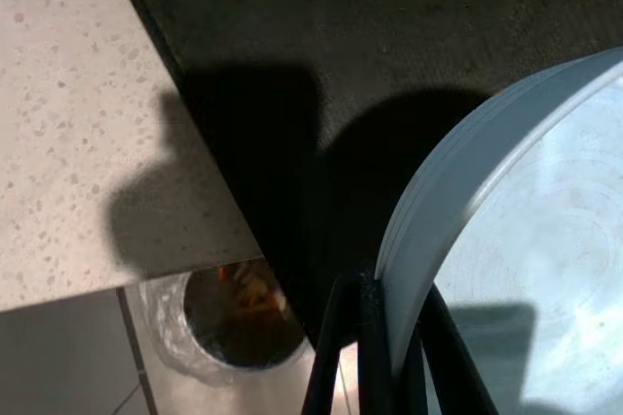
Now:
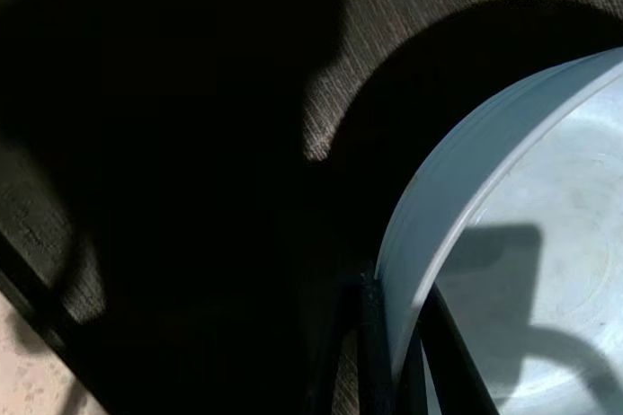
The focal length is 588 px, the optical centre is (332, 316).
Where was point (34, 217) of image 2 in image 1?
[171, 7]
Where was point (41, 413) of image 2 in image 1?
[144, 160]
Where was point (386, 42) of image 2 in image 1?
out of view
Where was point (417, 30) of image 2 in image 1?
out of view
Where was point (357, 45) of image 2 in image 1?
out of view
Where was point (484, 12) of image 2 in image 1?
out of view
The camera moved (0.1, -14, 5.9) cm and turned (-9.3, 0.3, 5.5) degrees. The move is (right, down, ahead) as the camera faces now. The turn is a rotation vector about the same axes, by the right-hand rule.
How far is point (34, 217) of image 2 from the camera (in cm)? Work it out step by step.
Match in image 1: (171, 7)
Lens distortion: small
Corrected for the turn = (171, 7) rotated by (9.3, -0.3, -5.5) degrees = (113, -108)
Parallax in y = -108 - 217 = -325 px
Pixels from centre = -108 - 316 = -424 px
Depth = (focal length * move down - pixels from centre * move ahead) / parallax = (588 * (-14) - (-424) * 5.9) / (-325) = (-8232 - (-2501.6)) / (-325) = -5730.4 / (-325) = 17.6 cm
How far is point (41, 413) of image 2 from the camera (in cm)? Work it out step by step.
Match in image 1: (144, 160)
Lens distortion: small
Corrected for the turn = (144, 160) rotated by (9.3, -0.3, -5.5) degrees = (110, 73)
Parallax in y = 73 - 413 = -340 px
Pixels from centre = 73 - 316 = -243 px
Depth = (focal length * move down - pixels from centre * move ahead) / parallax = (588 * (-14) - (-243) * 5.9) / (-340) = (-8232 - (-1433.7)) / (-340) = -6798.3 / (-340) = 20.0 cm
